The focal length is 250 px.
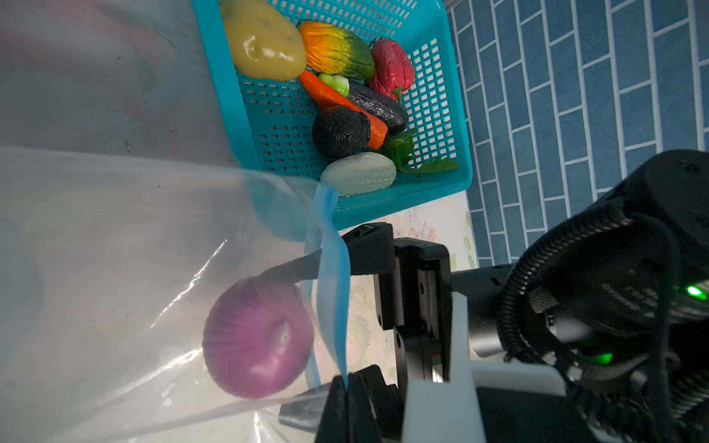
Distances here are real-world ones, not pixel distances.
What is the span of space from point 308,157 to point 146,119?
16.4 cm

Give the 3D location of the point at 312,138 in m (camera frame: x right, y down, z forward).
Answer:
(-0.041, -0.121, 0.312)

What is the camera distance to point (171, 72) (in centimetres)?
23.5

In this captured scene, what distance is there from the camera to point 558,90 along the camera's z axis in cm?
49.8

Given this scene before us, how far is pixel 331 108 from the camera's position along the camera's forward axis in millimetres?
291

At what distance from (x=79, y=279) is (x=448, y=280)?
267 millimetres

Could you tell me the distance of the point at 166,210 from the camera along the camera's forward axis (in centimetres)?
22.7

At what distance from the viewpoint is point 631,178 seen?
93 mm

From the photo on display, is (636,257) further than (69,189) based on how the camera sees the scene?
No

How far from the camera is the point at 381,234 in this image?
0.128m

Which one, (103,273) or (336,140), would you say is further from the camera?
(336,140)

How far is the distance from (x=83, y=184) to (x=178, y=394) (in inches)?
7.25

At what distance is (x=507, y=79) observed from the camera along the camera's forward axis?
1.815ft

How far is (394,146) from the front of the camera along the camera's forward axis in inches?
14.43

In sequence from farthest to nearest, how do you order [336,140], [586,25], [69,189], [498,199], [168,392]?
1. [498,199]
2. [586,25]
3. [336,140]
4. [168,392]
5. [69,189]

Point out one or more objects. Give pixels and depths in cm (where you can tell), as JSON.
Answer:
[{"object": "teal basket", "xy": [276, 126], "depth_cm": 29.4}, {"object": "light-blue zipper", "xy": [331, 260]}, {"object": "purple onion", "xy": [257, 345]}]

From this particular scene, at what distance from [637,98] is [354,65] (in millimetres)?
505

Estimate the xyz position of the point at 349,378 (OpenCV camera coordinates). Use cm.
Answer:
(0.2, 4.6, 8.9)
